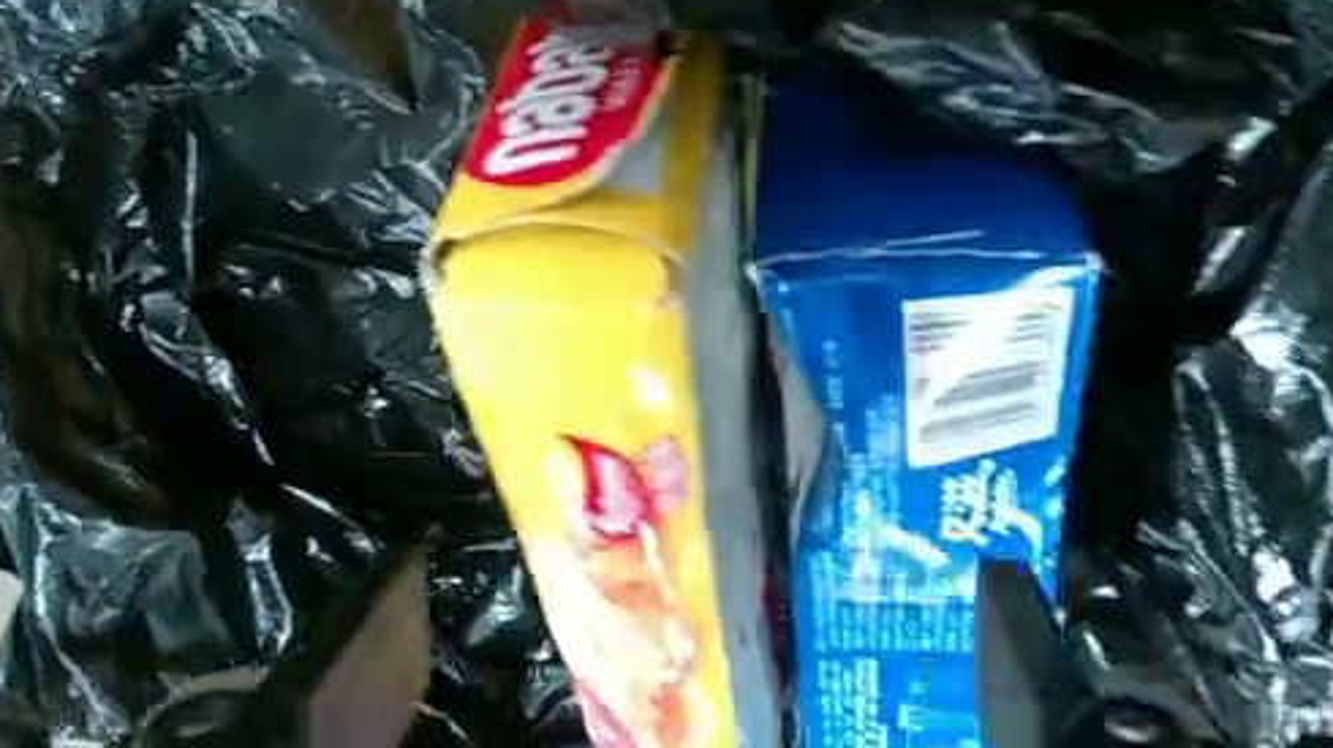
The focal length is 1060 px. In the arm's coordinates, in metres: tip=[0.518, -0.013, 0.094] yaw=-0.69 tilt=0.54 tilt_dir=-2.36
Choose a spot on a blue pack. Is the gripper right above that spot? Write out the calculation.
Blue pack: pixel (937, 444)
Where the gripper would land: (707, 564)
Gap right in the image ≈ 0.036 m
Gap up in the image ≈ -0.003 m
Image right, in the arm's axes = (cos(yaw), sin(yaw)) = (cos(-0.69), sin(-0.69)) = (0.771, -0.637)
Image up, in the arm's axes = (-sin(yaw), cos(yaw)) = (0.637, 0.771)
Move = gap right × image right + gap up × image up = 0.036 × (0.771, -0.637) + (-0.003) × (0.637, 0.771) = (0.026, -0.025) m
New position = tip + move = (0.518, -0.013) + (0.026, -0.025) = (0.544, -0.038) m
Distance to move = √(0.026² + (-0.025)²) = 0.036 m
Lined up (within 0.02 m)? 0.036 ≥ 0.02, so no
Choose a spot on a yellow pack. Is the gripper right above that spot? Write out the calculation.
Yellow pack: pixel (597, 499)
Where the gripper would land: (707, 564)
Gap right in the image ≈ -0.014 m
Gap up in the image ≈ 0.018 m
Image right, in the arm's axes = (cos(yaw), sin(yaw)) = (cos(-0.69), sin(-0.69)) = (0.771, -0.637)
Image up, in the arm's axes = (-sin(yaw), cos(yaw)) = (0.637, 0.771)
Move = gap right × image right + gap up × image up = -0.014 × (0.771, -0.637) + 0.018 × (0.637, 0.771) = (0.001, 0.023) m
New position = tip + move = (0.518, -0.013) + (0.001, 0.023) = (0.519, 0.010) m
Distance to move = √(0.001² + 0.023²) = 0.023 m
Lined up (within 0.02 m)? 0.023 ≥ 0.02, so no
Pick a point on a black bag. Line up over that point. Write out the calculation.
Black bag: pixel (1247, 36)
Where the gripper would land: (707, 564)
Gap right in the image ≈ 0.078 m
Gap up in the image ≈ 0.063 m
Image right, in the arm's axes = (cos(yaw), sin(yaw)) = (cos(-0.69), sin(-0.69)) = (0.771, -0.637)
Image up, in the arm's axes = (-sin(yaw), cos(yaw)) = (0.637, 0.771)
Move = gap right × image right + gap up × image up = 0.078 × (0.771, -0.637) + 0.063 × (0.637, 0.771) = (0.100, -0.001) m
New position = tip + move = (0.518, -0.013) + (0.100, -0.001) = (0.618, -0.014) m
Distance to move = √(0.100² + (-0.001)²) = 0.100 m
Lined up to begin with (within 0.02 m)? 0.100 ≥ 0.02, so no
